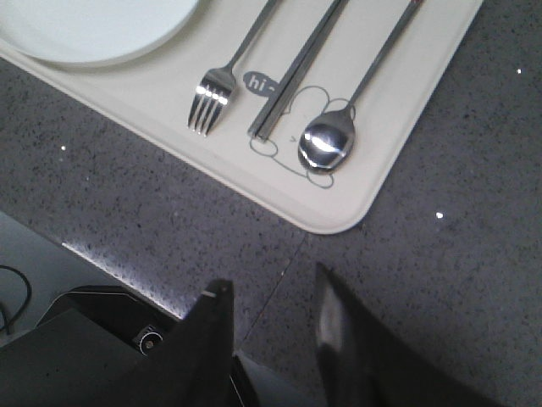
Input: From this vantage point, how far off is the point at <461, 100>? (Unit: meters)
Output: about 0.319 meters
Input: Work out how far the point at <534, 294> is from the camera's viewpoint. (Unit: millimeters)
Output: about 280 millimeters
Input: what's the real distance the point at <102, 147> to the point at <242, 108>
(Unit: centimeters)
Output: about 10.5 centimeters
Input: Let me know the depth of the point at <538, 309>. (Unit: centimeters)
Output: about 27.7 centimeters
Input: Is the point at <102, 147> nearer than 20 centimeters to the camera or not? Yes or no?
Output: no
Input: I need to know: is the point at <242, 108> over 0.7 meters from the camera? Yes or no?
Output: no
